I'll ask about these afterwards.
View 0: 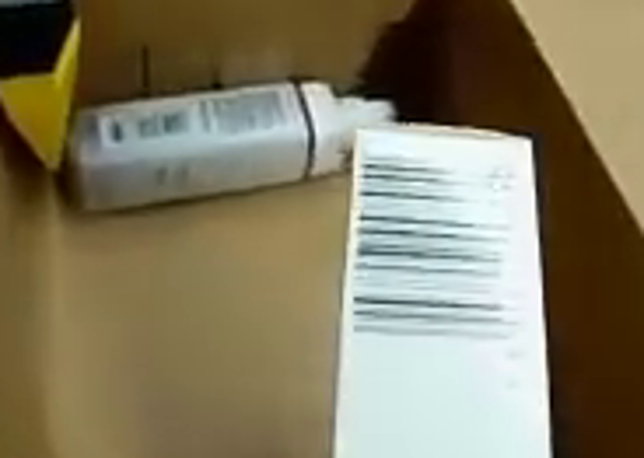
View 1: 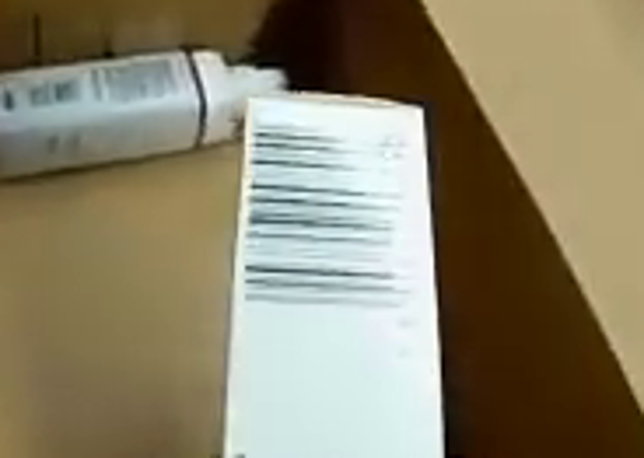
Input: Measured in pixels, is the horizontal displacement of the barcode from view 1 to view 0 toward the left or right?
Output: right
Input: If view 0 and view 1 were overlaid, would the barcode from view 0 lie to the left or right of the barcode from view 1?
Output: right
